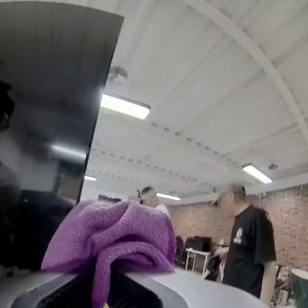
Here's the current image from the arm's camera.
Query: what is distance between the purple cloth at (108, 240) and the surface at (158, 232)
(Unit: millimeters) Leave out the unit.
Result: 36
Query: How far does the camera sit from the purple cloth at (108, 240)? (Unit: millimeters) Leave out the unit.
Result: 81
Query: What depth does the camera see the surface at (141, 283) at? (Unit: millimeters) Leave out the unit.
Result: 58
Query: what depth is the surface at (158, 232) at
(Unit: millimeters) Leave out the unit.
Result: 95
Query: The surface at (101, 265) or the surface at (127, 57), which one's closer?
Result: surface at (101, 265)
Query: How far from the camera would you say the surface at (157, 73) is? (Unit: millimeters) Leave out the unit.
Result: 1678
